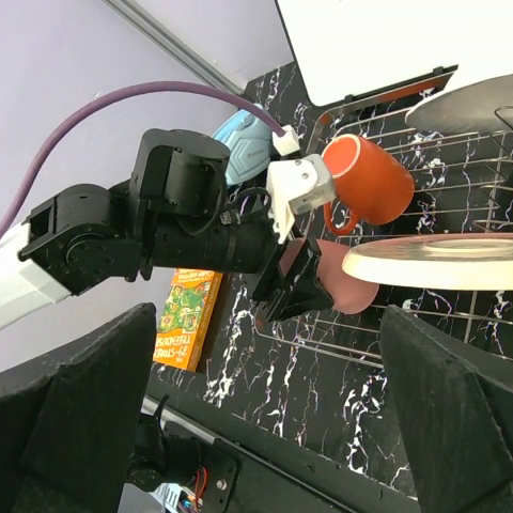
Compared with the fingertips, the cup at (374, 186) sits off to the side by 12.3 centimetres right.
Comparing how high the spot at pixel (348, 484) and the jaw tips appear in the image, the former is lower.
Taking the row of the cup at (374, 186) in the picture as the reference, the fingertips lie below it.
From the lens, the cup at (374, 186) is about 47.4 centimetres away.
